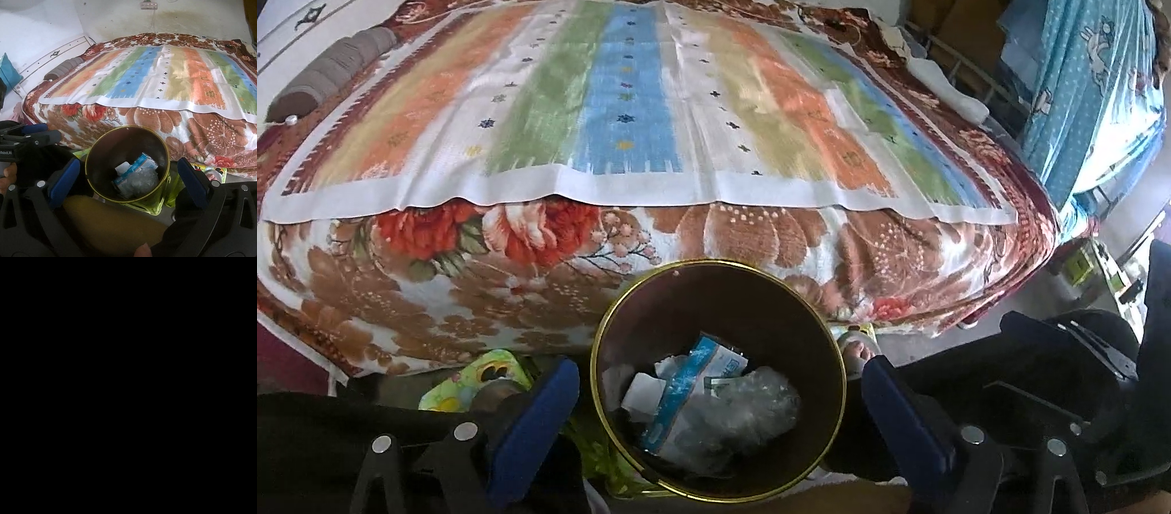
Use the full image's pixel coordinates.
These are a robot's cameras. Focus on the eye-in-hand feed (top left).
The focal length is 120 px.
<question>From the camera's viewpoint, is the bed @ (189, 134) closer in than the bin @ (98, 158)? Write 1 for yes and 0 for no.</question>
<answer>1</answer>
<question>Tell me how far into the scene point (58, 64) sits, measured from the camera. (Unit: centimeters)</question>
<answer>The depth is 103.5cm.</answer>
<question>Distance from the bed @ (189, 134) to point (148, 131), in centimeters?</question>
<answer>Estimated: 12.5cm.</answer>
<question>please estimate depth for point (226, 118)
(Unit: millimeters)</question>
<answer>Close to 267mm.</answer>
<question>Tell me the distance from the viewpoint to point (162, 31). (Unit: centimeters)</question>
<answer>Around 99.4cm.</answer>
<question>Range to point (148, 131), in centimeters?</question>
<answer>Estimated at 37.2cm.</answer>
